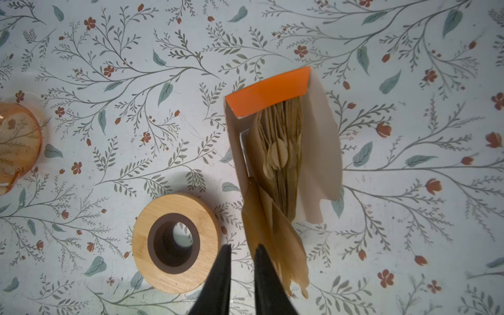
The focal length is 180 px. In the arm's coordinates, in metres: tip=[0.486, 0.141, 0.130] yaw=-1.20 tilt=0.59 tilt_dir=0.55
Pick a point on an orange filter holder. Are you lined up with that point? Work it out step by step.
Orange filter holder: at (267, 92)
Where the gripper would land: (253, 210)
Gap right in the picture ≈ 0.016 m
Gap up in the picture ≈ 0.084 m
Picture right, in the arm's axes = (cos(yaw), sin(yaw)) = (cos(-1.20), sin(-1.20)) = (0.362, -0.932)
Picture up, in the arm's axes = (-sin(yaw), cos(yaw)) = (0.932, 0.362)
Move = gap right * picture right + gap up * picture up = 0.016 * (0.362, -0.932) + 0.084 * (0.932, 0.362) = (0.084, 0.015) m
Target = tip + move = (0.486, 0.141) + (0.084, 0.015) = (0.570, 0.156) m
Length of the move = sqrt(0.084^2 + 0.015^2) = 0.085 m
Lined up (within 0.02 m)? 0.085 >= 0.02, so no
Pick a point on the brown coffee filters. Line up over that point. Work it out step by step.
Brown coffee filters: at (281, 152)
Where the gripper would land: (253, 210)
Gap right in the picture ≈ 0.023 m
Gap up in the picture ≈ 0.052 m
Picture right, in the arm's axes = (cos(yaw), sin(yaw)) = (cos(-1.20), sin(-1.20)) = (0.362, -0.932)
Picture up, in the arm's axes = (-sin(yaw), cos(yaw)) = (0.932, 0.362)
Move = gap right * picture right + gap up * picture up = 0.023 * (0.362, -0.932) + 0.052 * (0.932, 0.362) = (0.057, -0.003) m
Target = tip + move = (0.486, 0.141) + (0.057, -0.003) = (0.543, 0.138) m
Length of the move = sqrt(0.057^2 + (-0.003)^2) = 0.057 m
Already lined up (within 0.02 m)? 0.057 >= 0.02, so no
